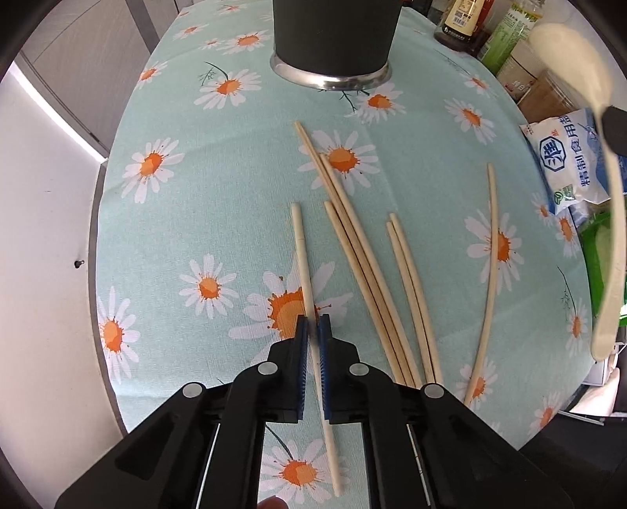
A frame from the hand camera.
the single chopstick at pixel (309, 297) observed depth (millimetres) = 132
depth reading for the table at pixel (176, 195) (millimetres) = 143
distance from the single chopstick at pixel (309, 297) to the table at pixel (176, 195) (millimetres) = 114
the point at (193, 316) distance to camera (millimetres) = 128
